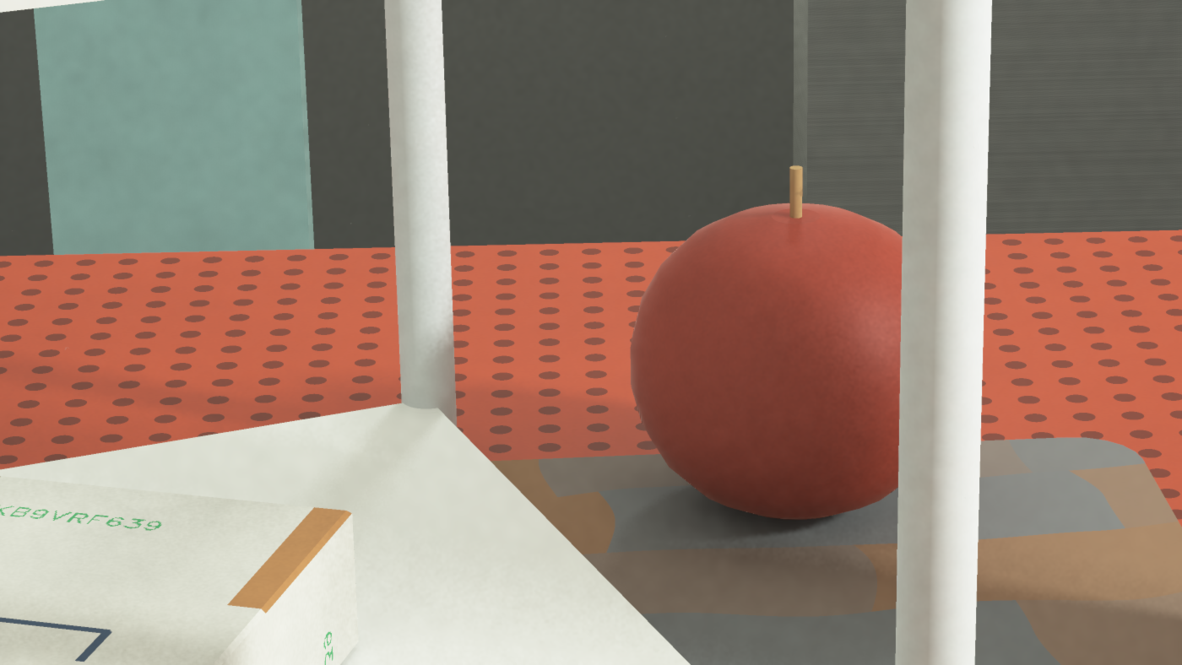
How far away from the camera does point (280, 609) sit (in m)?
0.538

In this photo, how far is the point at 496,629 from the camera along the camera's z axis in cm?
58.4

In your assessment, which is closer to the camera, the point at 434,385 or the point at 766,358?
the point at 766,358

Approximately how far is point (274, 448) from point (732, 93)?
10.581ft

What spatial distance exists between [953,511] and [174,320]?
1.134ft

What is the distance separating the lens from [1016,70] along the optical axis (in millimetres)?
3208

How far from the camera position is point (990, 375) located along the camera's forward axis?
726mm

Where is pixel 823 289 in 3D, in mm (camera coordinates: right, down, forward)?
(45, -8, 620)

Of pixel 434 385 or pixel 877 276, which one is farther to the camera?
pixel 434 385

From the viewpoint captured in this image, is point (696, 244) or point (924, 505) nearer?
point (924, 505)

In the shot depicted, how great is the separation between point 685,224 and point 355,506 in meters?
2.783

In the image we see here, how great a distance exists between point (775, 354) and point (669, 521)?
5.3 centimetres

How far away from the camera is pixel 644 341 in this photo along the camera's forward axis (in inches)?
25.08

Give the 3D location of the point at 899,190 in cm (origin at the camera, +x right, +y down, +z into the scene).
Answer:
(31.3, -14.4, 325.1)

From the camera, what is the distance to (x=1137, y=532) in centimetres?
64.2

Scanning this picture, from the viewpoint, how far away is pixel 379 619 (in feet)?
1.932

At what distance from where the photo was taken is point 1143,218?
10.711 ft

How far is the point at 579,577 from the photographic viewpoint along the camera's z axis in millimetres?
604

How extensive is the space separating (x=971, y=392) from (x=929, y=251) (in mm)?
23

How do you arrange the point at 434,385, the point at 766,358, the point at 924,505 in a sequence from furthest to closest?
1. the point at 434,385
2. the point at 766,358
3. the point at 924,505

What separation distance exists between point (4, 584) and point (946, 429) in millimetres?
175

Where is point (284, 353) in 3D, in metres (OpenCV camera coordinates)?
(-0.071, 0.005, 0.748)

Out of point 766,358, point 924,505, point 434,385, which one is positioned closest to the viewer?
point 924,505
